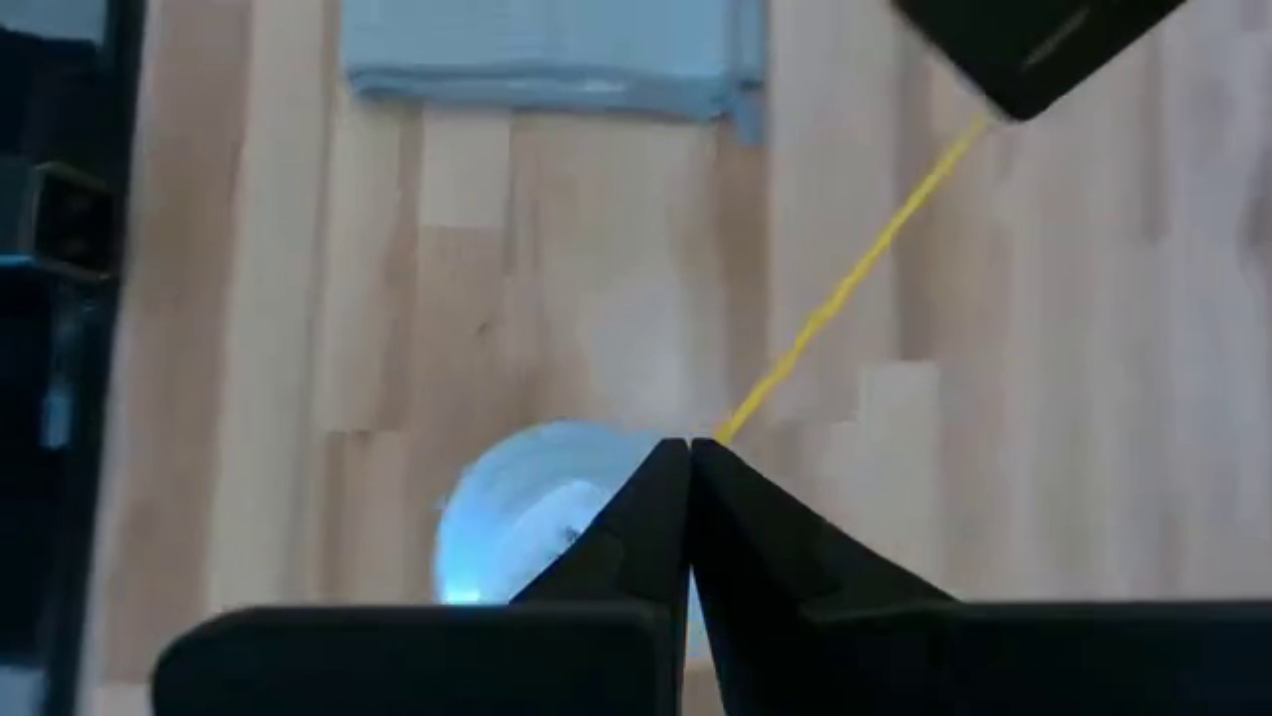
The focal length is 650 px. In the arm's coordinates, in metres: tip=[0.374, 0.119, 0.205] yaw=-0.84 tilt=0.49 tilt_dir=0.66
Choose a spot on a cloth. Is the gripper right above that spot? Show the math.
Cloth: pixel (589, 56)
Where the gripper would land: (635, 454)
Offset right in the picture ≈ -0.026 m
Offset up in the picture ≈ 0.202 m
Picture right, in the arm's axes = (cos(yaw), sin(yaw)) = (cos(-0.84), sin(-0.84)) = (0.667, -0.745)
Picture up, in the arm's axes = (-sin(yaw), cos(yaw)) = (0.745, 0.667)
Move = offset right * picture right + offset up * picture up = -0.026 * (0.667, -0.745) + 0.202 * (0.745, 0.667) = (0.133, 0.154) m
New position = tip + move = (0.374, 0.119) + (0.133, 0.154) = (0.507, 0.273) m
Length of the move = sqrt(0.133^2 + 0.154^2) = 0.203 m
Lined up (within 0.02 m)? 0.203 >= 0.02, so no
